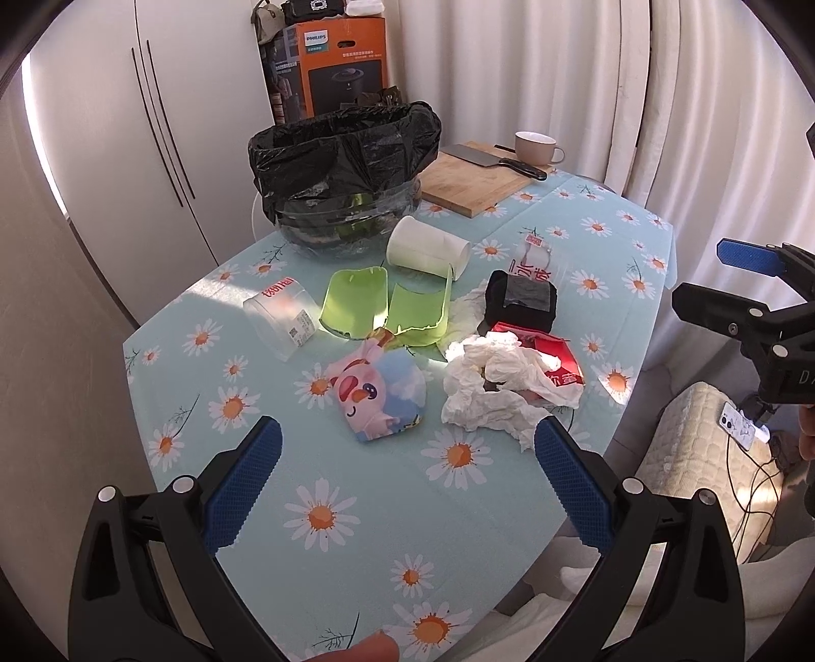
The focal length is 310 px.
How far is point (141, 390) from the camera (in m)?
0.312
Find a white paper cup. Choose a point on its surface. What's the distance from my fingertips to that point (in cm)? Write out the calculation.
Where the fingertips would meet: pixel (405, 413), depth ≈ 13.1 cm
White paper cup: pixel (420, 247), depth ≈ 37.2 cm
Forward = object depth - fingertip depth = 37.2 - 13.1 = 24.1 cm
Right of the fingertips ≈ 1.7 cm
Down from the fingertips ≈ -13.7 cm
Total distance = √(forward² + right² + down²) = √(24.1² + 1.7² + (-13.7)²) = 27.8 cm
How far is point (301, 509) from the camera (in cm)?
23.0
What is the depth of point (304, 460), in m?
0.261
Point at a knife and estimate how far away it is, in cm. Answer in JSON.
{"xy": [465, 153], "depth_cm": 66.9}
